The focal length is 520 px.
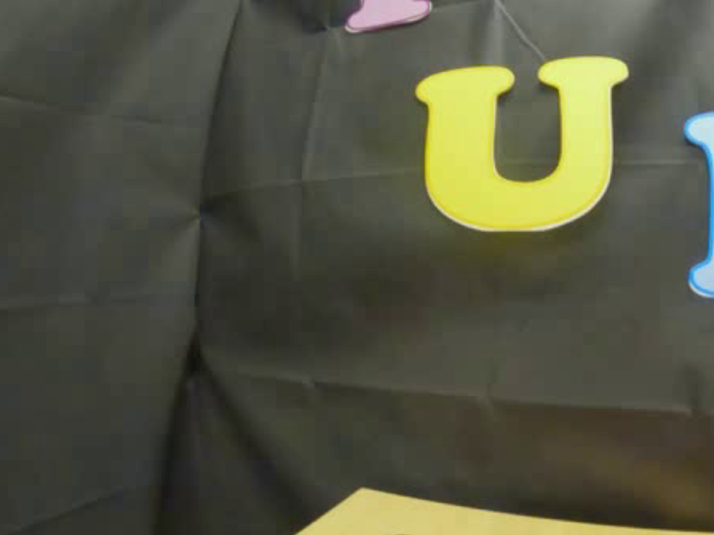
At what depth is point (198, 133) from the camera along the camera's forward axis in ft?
3.880

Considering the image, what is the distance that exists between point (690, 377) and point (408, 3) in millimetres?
1018

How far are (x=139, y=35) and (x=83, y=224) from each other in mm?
528

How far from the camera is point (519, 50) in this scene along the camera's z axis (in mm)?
858

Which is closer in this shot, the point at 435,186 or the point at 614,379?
the point at 614,379

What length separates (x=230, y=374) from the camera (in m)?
1.015

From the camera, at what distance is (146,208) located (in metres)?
1.053

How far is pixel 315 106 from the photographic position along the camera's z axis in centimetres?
103.4

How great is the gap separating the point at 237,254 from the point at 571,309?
2.182 ft

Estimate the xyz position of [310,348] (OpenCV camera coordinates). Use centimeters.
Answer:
(-8.9, 16.8, 93.9)

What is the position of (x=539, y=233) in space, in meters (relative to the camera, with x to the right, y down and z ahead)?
(0.289, -0.068, 0.786)

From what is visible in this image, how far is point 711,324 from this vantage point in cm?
61.9

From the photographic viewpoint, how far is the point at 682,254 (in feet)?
2.211

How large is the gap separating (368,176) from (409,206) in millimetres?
112

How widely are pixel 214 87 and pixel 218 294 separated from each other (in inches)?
24.20

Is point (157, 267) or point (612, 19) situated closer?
point (612, 19)

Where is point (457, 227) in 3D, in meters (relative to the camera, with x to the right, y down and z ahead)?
(0.167, -0.079, 0.851)

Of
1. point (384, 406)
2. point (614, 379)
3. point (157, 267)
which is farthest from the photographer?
point (157, 267)

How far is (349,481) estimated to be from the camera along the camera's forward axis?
2.863 ft

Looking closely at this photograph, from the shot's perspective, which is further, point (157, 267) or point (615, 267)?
point (157, 267)

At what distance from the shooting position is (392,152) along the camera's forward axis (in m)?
0.931

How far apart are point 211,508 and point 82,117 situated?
99.7cm

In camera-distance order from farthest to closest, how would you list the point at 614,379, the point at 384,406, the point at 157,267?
the point at 157,267 → the point at 384,406 → the point at 614,379
